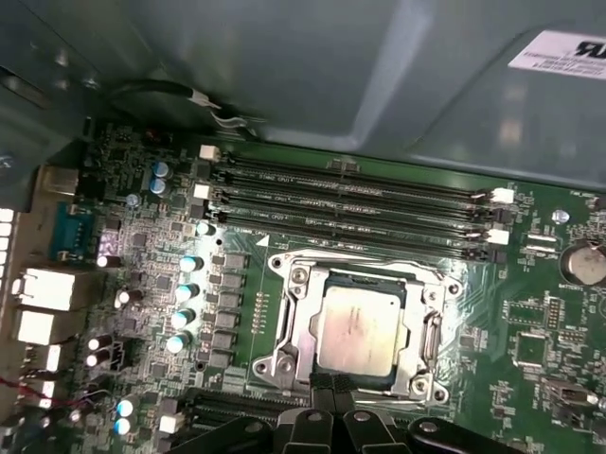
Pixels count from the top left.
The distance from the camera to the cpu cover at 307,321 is 19 cm.
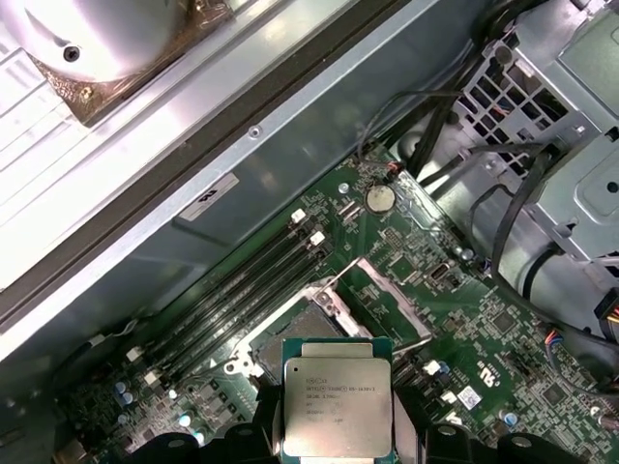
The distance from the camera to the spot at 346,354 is 15 cm.
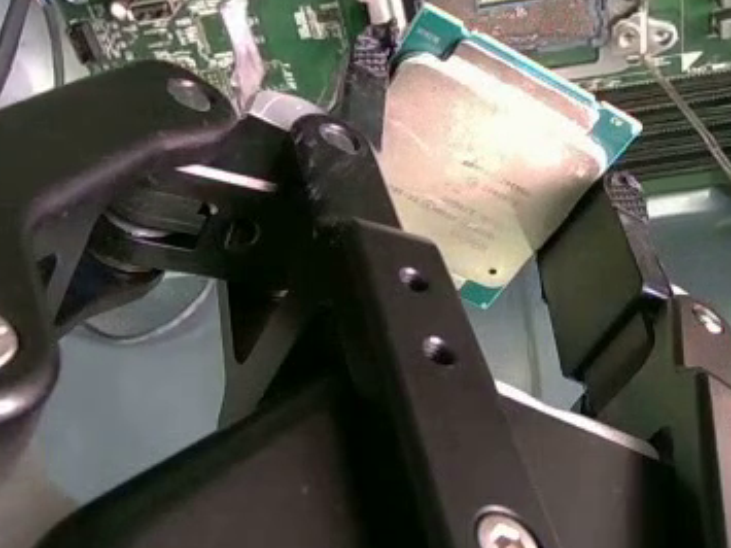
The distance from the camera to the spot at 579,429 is 9 cm.
